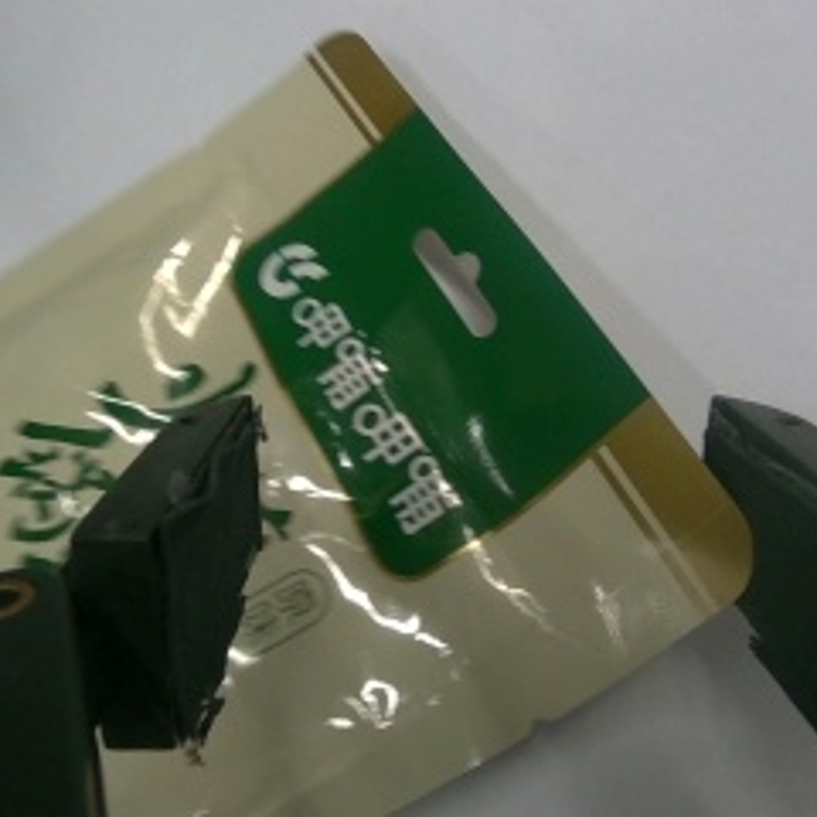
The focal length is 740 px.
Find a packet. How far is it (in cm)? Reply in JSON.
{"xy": [42, 512], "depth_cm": 12.6}
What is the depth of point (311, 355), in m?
0.130
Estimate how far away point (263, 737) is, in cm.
10.9
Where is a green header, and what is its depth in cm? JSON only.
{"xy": [447, 379], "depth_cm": 12.0}
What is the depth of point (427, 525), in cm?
11.4
